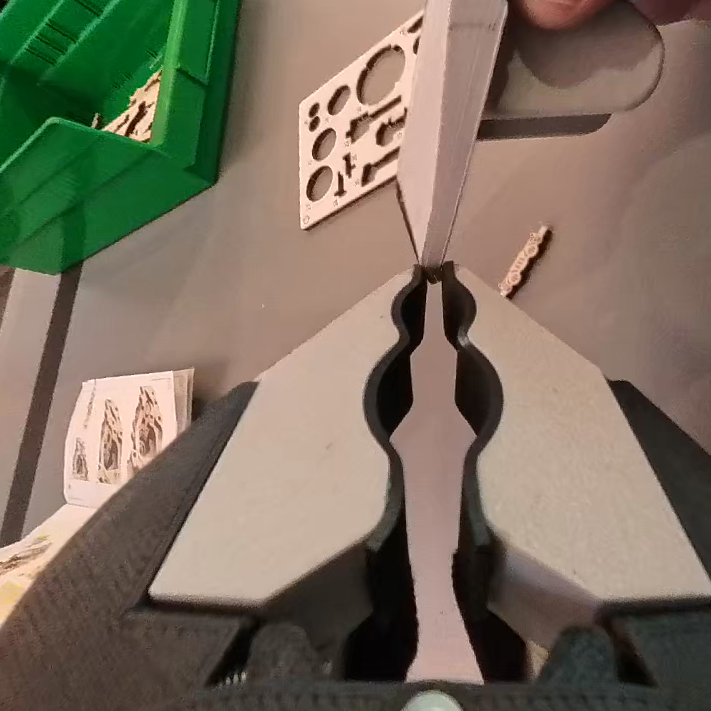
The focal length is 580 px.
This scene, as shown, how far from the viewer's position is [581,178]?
20.7cm

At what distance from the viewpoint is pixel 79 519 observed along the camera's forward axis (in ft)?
1.376

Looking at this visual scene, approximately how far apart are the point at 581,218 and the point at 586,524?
0.162 m

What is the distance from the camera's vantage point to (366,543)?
0.232 feet

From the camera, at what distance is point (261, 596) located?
0.219 ft

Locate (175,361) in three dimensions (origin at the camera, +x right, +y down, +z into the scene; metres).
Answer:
(-0.111, 0.003, 0.394)

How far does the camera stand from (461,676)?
0.656 feet

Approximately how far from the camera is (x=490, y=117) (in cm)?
13.2

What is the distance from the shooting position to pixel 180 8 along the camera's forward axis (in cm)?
39.5

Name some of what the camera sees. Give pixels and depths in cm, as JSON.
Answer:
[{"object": "green bin", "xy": [47, 165], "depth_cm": 38.6}]

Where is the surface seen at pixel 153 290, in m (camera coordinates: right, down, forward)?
(-0.140, -0.048, 0.442)

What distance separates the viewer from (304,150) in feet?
1.103
